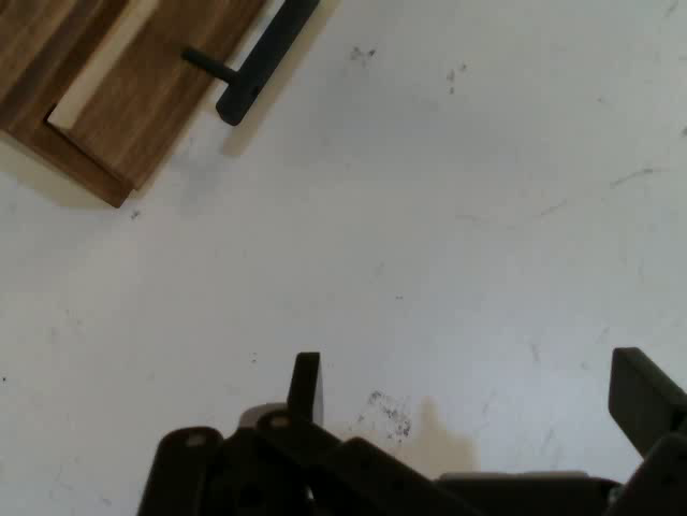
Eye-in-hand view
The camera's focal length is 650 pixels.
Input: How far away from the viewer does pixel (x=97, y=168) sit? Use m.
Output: Estimated at 0.436 m.
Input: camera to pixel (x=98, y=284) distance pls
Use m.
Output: Around 0.471 m.
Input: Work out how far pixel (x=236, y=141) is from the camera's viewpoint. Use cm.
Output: That's 48.9 cm.
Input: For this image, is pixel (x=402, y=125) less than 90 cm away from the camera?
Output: yes
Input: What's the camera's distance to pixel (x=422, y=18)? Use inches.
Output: It's roughly 19.7 in from the lens.
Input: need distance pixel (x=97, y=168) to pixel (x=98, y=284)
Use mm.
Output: Best guess: 87 mm.
